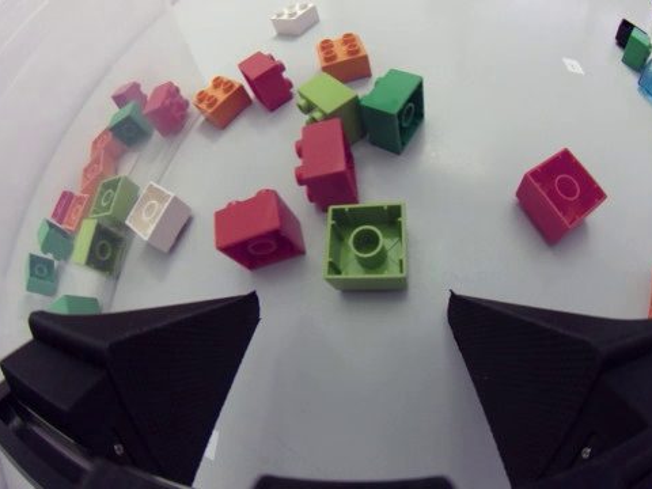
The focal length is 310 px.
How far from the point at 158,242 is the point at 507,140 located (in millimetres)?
206

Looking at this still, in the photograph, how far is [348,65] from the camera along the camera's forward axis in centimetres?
17.4

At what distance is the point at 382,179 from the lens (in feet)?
0.500

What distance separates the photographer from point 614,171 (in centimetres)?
11.4

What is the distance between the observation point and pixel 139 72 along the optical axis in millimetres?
149

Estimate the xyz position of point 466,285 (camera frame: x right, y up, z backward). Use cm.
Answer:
(6.0, -1.9, -12.2)

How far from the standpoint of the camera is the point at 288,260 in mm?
150

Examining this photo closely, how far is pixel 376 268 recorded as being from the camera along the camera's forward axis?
0.127 meters

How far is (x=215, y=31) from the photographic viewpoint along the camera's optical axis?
291 millimetres

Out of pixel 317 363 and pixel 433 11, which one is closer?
pixel 317 363

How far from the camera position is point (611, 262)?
10.1cm

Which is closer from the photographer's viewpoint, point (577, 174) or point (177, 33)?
point (577, 174)

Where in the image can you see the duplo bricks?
[366,247]

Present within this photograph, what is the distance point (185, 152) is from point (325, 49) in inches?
4.93

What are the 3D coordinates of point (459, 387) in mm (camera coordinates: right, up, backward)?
(53, -60, -108)

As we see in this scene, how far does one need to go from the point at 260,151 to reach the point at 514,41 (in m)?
0.211

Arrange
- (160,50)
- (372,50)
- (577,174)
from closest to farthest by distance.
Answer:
(577,174), (160,50), (372,50)

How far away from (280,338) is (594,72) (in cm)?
28.2
